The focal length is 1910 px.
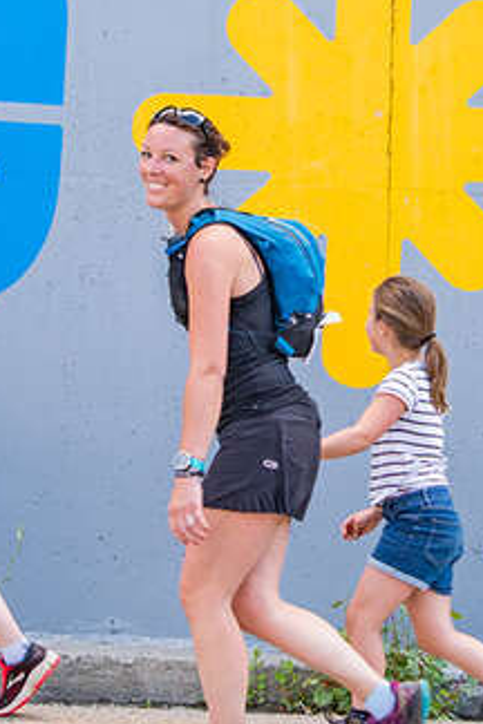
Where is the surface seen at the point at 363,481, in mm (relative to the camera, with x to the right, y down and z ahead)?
(443, 435, 6958)

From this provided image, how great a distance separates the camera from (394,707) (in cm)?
514

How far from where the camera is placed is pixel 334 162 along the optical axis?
6.90 metres

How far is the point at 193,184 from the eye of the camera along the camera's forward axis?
5.03 meters

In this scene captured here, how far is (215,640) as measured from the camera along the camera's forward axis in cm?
497

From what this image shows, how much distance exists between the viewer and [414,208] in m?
6.90

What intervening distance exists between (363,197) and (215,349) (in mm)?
2184

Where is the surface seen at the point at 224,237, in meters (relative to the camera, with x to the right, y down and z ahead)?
(-0.04, -0.32, 4.92)

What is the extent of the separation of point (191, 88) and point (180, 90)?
1.6 inches

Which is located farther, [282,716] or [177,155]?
[282,716]

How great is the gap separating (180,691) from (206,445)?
2.06 m

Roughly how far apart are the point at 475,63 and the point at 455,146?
1.03 ft

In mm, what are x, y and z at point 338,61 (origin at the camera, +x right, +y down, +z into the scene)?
(353, -1093, 6907)

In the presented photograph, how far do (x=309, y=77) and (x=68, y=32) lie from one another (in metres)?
0.89

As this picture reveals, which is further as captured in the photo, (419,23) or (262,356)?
(419,23)

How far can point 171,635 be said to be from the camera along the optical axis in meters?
6.95

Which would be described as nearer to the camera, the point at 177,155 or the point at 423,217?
the point at 177,155

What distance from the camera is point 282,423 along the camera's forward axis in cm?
502

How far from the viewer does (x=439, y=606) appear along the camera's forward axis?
5.84 m

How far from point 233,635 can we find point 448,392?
217cm

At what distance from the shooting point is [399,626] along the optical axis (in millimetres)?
6730
